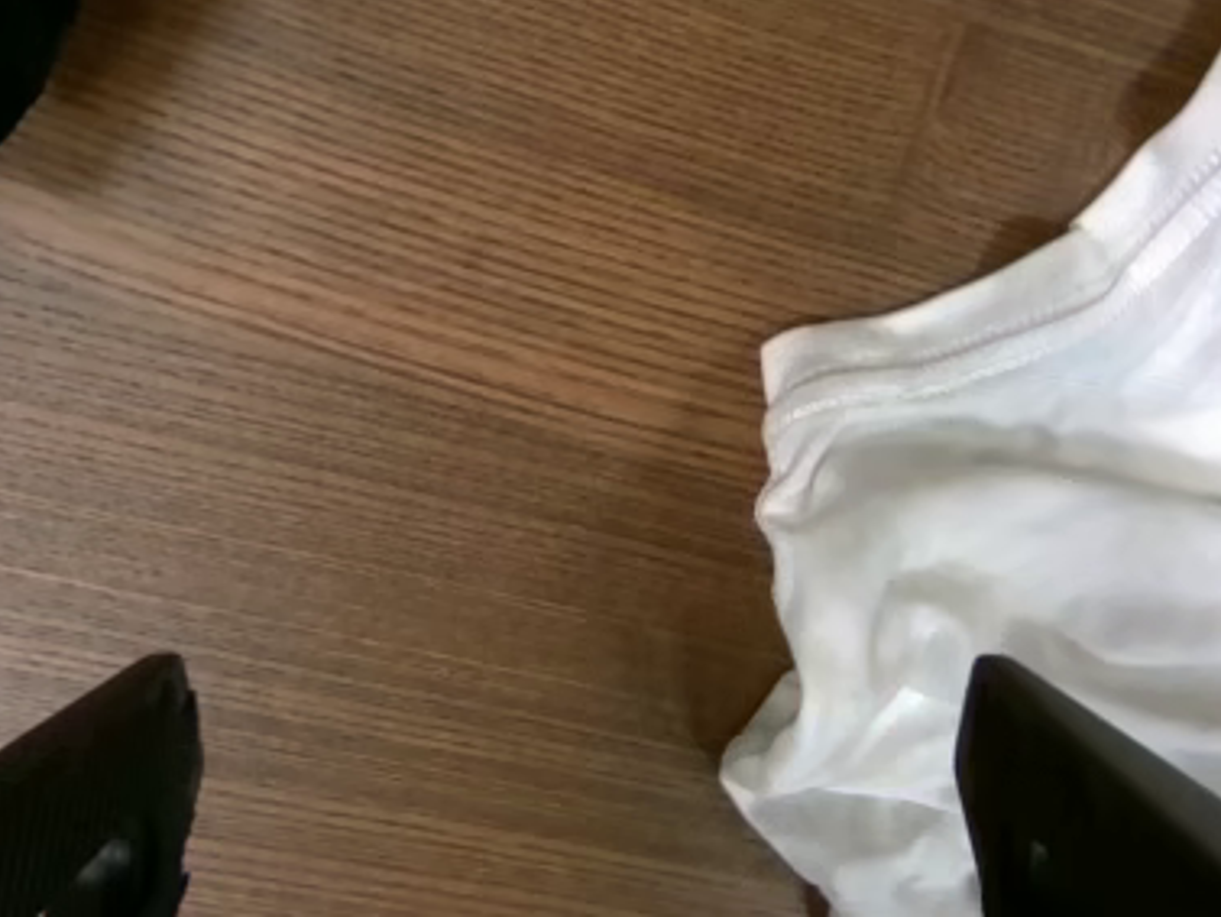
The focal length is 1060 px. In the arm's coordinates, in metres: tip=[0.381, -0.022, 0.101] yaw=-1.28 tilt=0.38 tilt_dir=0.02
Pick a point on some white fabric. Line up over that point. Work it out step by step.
White fabric: pixel (1209, 468)
Going straight down, the gripper lands at: (522, 456)
Offset right in the picture: about 0.146 m
Offset up in the picture: about -0.004 m
Picture right, in the arm's axes = (cos(yaw), sin(yaw)) = (cos(-1.28), sin(-1.28)) = (0.287, -0.958)
Picture up, in the arm's axes = (-sin(yaw), cos(yaw)) = (0.958, 0.287)
Move = offset right * picture right + offset up * picture up = 0.146 * (0.287, -0.958) + (-0.004) * (0.958, 0.287) = (0.038, -0.141) m
New position = tip + move = (0.381, -0.022) + (0.038, -0.141) = (0.419, -0.163) m
Length of the move = sqrt(0.038^2 + (-0.141)^2) = 0.146 m
Lined up before the move (within 0.02 m)? 0.146 >= 0.02, so no
